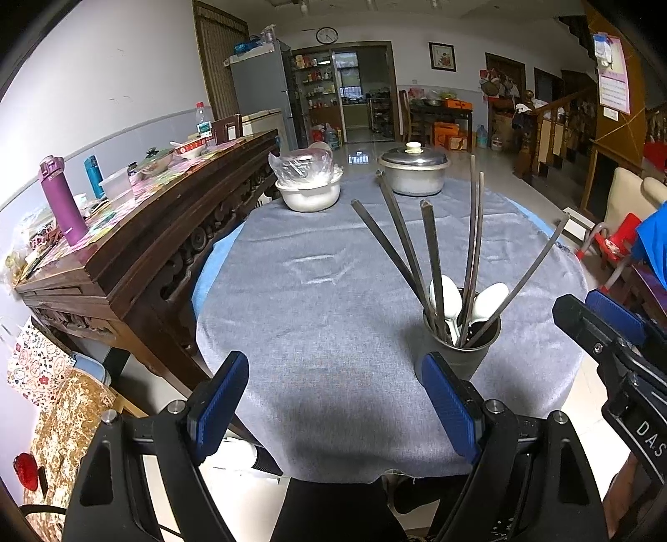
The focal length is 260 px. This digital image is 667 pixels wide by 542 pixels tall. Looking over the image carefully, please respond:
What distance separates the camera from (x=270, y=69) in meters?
2.015

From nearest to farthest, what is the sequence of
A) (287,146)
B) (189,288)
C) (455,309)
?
(455,309), (189,288), (287,146)

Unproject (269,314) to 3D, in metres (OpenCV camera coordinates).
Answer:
(-0.098, 0.044, 0.389)

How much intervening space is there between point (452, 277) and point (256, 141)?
762 millimetres

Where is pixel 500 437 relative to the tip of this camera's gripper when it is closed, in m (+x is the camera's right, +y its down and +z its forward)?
(0.049, 0.009, -0.078)

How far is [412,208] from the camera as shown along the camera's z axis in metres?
0.599

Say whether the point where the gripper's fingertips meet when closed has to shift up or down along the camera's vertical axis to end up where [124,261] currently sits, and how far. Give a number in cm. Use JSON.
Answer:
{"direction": "up", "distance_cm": 7.3}

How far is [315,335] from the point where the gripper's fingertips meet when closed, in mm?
221

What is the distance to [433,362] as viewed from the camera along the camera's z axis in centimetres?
10.1

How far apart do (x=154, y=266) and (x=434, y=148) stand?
4296 mm

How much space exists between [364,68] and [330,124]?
54.01 inches

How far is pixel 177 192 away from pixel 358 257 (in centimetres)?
38.3

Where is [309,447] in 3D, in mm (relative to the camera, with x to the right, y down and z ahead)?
(-26, 178, 240)

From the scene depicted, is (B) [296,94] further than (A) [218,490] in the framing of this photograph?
Yes

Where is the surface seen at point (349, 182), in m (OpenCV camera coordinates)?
(0.054, -0.337, 0.785)

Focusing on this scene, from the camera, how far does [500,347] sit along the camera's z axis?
285 mm

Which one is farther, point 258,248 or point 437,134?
point 437,134

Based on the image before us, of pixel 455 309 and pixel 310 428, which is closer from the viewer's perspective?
pixel 455 309

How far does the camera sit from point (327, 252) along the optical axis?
0.496m

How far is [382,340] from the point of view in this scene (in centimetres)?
32.8

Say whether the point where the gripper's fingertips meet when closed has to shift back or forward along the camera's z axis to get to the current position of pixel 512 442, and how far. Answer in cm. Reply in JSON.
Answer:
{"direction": "back", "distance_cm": 8.1}

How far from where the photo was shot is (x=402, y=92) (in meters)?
3.357

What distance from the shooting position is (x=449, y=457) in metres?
0.205

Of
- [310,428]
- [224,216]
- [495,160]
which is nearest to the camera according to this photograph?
[310,428]

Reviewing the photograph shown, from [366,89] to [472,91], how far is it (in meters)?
2.016

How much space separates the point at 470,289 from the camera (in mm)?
229

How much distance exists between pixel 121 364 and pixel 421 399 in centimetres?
153.9
